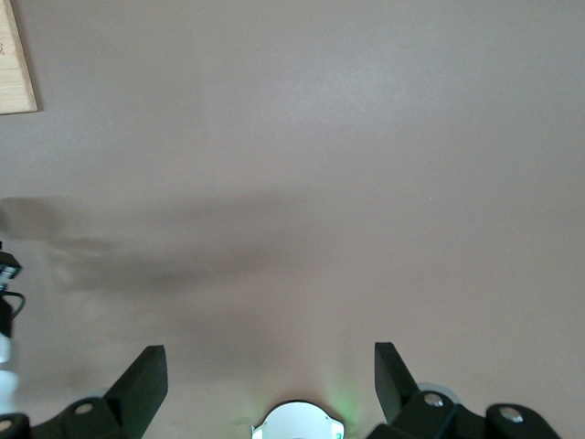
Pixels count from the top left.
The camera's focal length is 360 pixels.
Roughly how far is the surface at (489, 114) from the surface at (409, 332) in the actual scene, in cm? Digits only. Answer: 41.5
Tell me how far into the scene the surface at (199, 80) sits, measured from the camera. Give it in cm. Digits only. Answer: 57.3
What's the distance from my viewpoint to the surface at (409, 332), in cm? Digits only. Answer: 67.8
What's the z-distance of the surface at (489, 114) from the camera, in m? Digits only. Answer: 0.582
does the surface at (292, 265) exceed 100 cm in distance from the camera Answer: nope
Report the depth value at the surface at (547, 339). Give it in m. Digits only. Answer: 0.679
